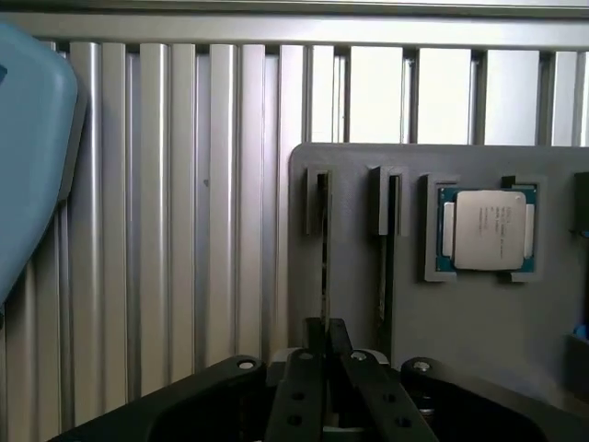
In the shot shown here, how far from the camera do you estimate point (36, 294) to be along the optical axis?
21.3cm

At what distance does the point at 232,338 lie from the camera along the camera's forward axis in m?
0.214

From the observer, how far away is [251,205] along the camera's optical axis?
0.695 feet

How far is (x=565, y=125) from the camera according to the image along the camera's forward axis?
21.1 cm

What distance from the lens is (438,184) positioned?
194 millimetres

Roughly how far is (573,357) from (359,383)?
0.599 ft

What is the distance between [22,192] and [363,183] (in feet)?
0.569

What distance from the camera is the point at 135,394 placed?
0.709ft

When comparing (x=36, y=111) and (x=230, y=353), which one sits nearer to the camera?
(x=36, y=111)

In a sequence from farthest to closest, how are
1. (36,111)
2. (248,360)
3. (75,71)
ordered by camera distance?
(75,71) > (36,111) > (248,360)

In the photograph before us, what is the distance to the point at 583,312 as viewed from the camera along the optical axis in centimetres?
20.6

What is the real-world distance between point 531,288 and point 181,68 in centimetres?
23.8

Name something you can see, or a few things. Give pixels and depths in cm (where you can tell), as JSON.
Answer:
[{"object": "ram", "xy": [323, 249]}, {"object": "processor chip", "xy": [486, 228], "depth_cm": 19.0}, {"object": "grey holder", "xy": [479, 322], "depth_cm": 20.6}]

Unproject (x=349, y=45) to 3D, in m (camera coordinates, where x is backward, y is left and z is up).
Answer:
(-0.209, -0.032, 0.104)

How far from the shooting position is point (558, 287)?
0.674 ft

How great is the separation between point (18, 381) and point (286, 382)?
0.209 meters

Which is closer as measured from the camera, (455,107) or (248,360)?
(248,360)

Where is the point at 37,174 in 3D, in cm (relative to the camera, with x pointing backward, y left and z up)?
(-17.3, 12.4, 2.5)
